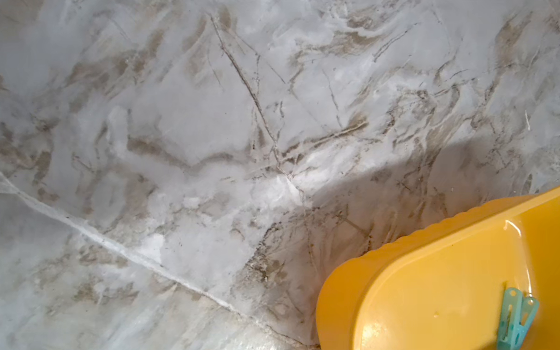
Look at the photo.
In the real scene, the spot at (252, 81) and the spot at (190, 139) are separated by 0.060 meters, point to point.
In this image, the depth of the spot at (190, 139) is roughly 0.206 meters.
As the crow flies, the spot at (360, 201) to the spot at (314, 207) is 0.041 meters.
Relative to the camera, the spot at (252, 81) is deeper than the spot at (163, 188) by 0.034 meters.
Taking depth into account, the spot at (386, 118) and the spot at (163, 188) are 0.184 meters apart.
